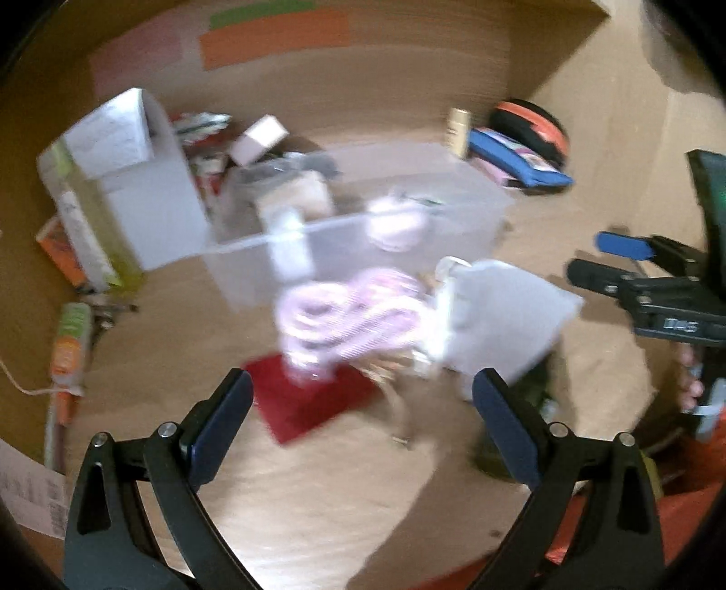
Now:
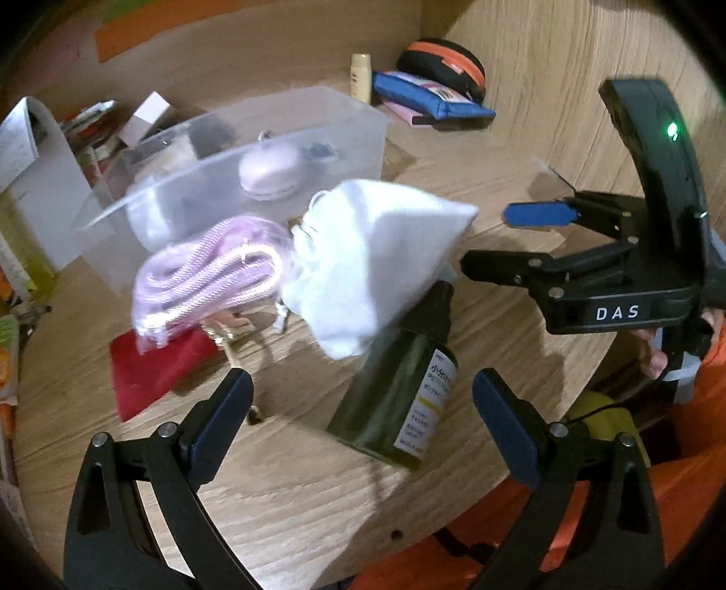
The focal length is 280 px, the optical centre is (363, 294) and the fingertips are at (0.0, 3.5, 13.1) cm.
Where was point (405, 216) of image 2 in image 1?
[535, 299]
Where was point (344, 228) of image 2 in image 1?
[490, 302]
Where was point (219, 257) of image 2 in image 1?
[372, 306]
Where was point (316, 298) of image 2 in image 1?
[465, 356]
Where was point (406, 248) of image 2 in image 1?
[534, 324]
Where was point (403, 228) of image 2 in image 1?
[533, 308]
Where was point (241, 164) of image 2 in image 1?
[377, 219]
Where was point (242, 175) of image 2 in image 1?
[375, 228]
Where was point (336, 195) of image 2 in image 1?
[482, 273]
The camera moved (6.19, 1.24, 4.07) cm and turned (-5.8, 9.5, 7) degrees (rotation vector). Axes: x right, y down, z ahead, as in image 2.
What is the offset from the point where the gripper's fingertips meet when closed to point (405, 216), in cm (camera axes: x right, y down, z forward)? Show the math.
In image 1: (535, 299)
Lens distortion: too large to triangulate
Estimated depth: about 12.7 cm
Right of the camera: about 2.0 cm
Down from the camera: about -3.7 cm
Offset = (right, down, depth) - fingertips = (2.0, -3.7, 12.7) - (0.0, 3.5, 13.1) = (2.0, -7.2, -0.4) cm
Would the fingertips close on that exact spot? no
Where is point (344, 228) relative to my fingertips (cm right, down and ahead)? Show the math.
In image 1: (490, 302)
Lens distortion: too large to triangulate
Estimated depth: about 13.0 cm
Right of the camera = (x - centre x) * depth / focal length = (344 - 363) * 13.0 / 280 = -0.9 cm
Down from the camera = (y - centre y) * depth / focal length = (228 - 294) * 13.0 / 280 = -3.1 cm
Offset = (right, down, depth) - fingertips = (-0.9, -3.1, 13.0) - (0.0, 3.5, 13.1) = (-0.9, -6.6, -0.1) cm
Would the fingertips close on that exact spot? no
